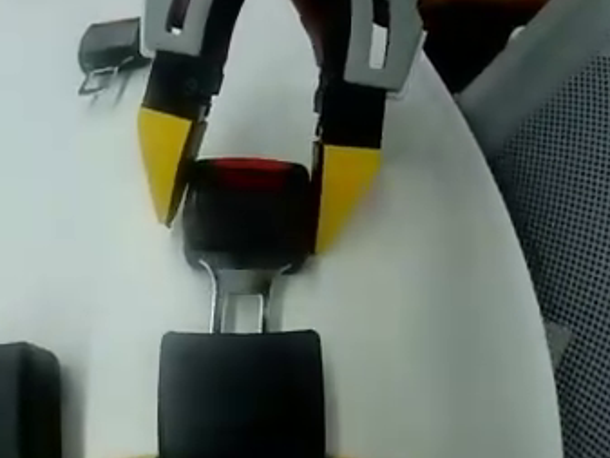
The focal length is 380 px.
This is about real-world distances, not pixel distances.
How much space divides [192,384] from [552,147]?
23.9 centimetres

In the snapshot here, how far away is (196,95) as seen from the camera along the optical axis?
12.7 cm

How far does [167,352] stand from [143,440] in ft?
0.120

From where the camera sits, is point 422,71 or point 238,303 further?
point 422,71

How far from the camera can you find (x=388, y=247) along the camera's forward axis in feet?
0.542

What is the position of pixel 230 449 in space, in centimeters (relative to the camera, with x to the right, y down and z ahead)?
(-1.8, 5.9, 8.9)

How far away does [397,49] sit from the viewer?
0.412 ft

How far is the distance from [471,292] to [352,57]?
0.109 metres

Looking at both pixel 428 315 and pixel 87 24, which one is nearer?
pixel 428 315

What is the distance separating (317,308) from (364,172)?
54mm

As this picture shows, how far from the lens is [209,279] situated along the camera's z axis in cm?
14.3

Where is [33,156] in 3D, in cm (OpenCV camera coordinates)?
(-14.2, -4.4, 16.6)

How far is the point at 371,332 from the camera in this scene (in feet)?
0.465

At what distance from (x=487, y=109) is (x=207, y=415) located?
259mm

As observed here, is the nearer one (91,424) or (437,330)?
(91,424)

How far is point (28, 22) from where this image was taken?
0.270 metres

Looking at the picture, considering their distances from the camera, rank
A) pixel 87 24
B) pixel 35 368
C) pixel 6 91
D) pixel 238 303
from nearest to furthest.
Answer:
pixel 35 368 < pixel 238 303 < pixel 6 91 < pixel 87 24

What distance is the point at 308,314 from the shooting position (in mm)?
142

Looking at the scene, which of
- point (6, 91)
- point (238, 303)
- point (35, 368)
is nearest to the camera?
point (35, 368)

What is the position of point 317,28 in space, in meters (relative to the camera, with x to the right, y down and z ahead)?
(0.008, -0.081, 0.140)

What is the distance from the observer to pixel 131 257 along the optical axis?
5.62 inches

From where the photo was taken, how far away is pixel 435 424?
125 mm

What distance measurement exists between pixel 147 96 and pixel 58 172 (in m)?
0.077
